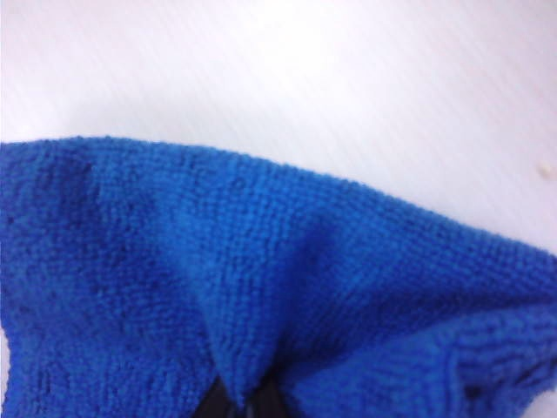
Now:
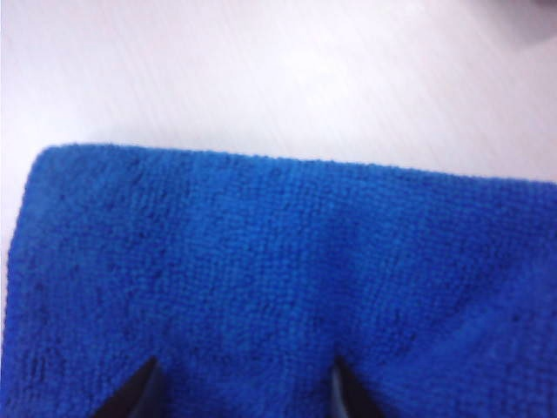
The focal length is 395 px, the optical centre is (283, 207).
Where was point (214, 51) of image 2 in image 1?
out of view
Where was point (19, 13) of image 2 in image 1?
out of view
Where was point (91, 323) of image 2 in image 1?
moved
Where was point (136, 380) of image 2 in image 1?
on the gripper
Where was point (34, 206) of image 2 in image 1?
out of view
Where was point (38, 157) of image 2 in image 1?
out of view
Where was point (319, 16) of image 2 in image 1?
out of view
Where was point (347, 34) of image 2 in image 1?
out of view
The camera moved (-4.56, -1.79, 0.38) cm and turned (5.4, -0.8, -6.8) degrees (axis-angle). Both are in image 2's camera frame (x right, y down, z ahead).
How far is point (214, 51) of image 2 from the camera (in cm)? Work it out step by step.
Same point in image 1: out of view, so can't triangulate
Depth by eye ≈ 13.4 cm
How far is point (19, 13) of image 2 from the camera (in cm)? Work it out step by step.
Same point in image 1: out of view, so can't triangulate
Depth by eye ≈ 15.2 cm
